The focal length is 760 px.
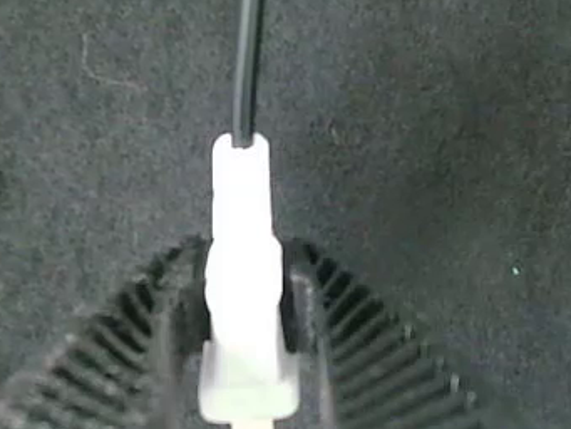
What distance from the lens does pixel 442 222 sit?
0.15 meters

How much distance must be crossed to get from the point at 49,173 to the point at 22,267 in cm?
2.0

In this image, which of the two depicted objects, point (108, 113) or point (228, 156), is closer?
point (228, 156)

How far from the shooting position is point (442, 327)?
0.493ft

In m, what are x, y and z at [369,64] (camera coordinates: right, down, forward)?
(0.016, -0.028, 0.142)

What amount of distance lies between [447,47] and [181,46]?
5.0 cm

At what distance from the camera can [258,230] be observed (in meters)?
0.12

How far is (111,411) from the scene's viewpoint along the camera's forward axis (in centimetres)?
9.3

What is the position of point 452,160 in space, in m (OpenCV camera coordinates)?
(0.032, -0.010, 0.144)

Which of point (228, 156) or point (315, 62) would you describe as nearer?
point (228, 156)

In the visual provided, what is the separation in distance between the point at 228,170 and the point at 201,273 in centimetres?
1.7

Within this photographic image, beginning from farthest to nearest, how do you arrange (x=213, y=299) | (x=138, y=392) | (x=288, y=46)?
(x=288, y=46), (x=213, y=299), (x=138, y=392)

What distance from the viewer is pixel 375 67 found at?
0.14m

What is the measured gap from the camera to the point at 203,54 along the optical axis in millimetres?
143

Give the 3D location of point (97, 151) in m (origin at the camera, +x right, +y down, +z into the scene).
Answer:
(-0.036, -0.012, 0.148)

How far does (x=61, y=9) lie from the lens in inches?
5.65

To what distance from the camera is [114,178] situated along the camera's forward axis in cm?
14.9

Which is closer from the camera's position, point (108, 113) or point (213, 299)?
point (213, 299)

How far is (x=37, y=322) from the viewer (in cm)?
15.5

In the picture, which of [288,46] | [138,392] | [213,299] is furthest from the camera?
[288,46]

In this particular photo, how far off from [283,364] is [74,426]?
0.133ft
